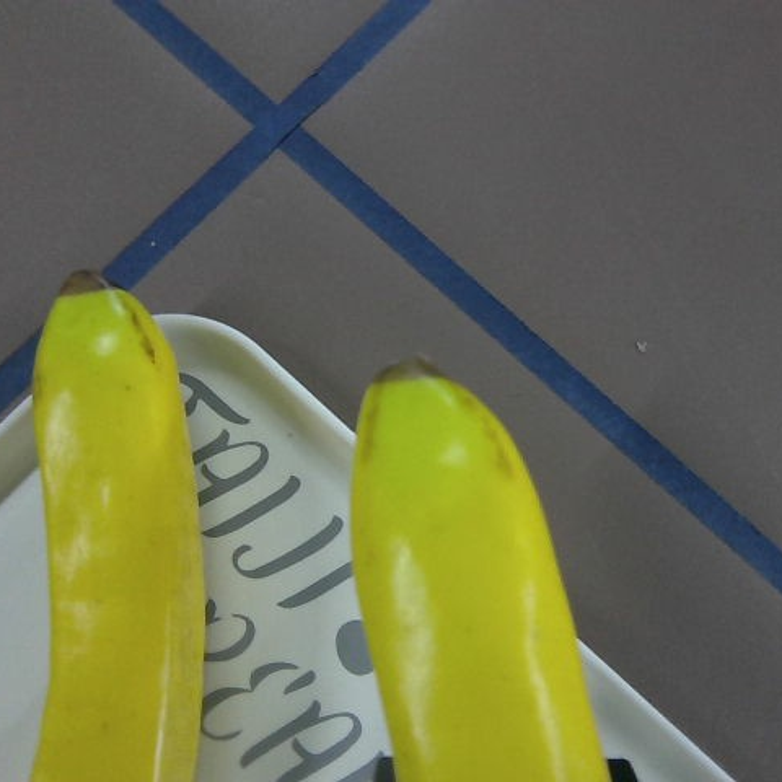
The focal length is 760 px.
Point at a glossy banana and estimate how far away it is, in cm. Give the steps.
Pixel: (460, 587)
Endpoints: (361, 602), (554, 560)
Size in pixels = √((554 - 361)² + (602 - 560)²) = 198 px
Physical size ≈ 4.0 cm
Distance from the camera = focal length · physical size / size in pixels = 760 · 4.0 / 198 = 15.4 cm
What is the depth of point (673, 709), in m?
0.213
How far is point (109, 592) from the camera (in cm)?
16.7
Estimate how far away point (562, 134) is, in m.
0.239
